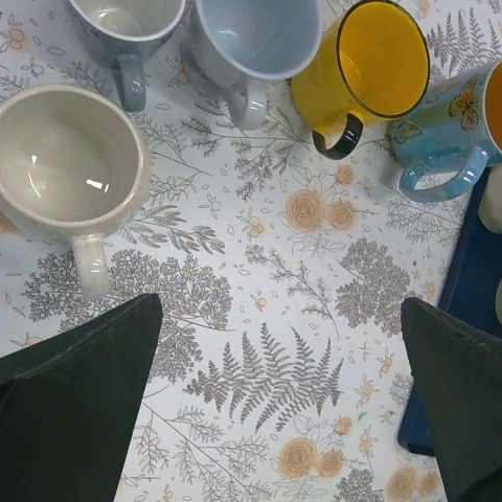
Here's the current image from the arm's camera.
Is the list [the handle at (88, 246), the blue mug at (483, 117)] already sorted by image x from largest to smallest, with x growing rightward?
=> no
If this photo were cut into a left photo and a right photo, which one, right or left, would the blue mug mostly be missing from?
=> left
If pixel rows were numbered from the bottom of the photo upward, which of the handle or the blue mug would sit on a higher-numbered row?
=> the blue mug
